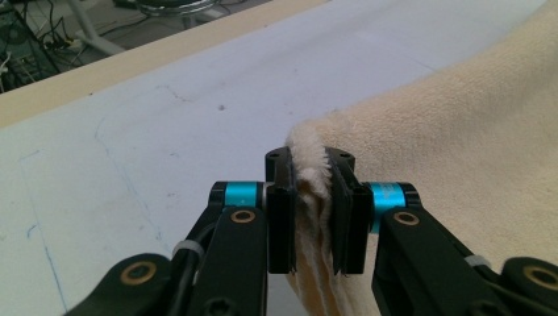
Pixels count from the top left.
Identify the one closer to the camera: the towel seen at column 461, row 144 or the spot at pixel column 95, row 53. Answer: The towel seen at column 461, row 144.
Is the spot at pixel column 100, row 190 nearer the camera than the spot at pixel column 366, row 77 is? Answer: Yes.
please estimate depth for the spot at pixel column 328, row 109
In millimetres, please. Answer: ~240 millimetres.
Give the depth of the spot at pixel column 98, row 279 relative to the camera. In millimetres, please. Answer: ~154 millimetres.
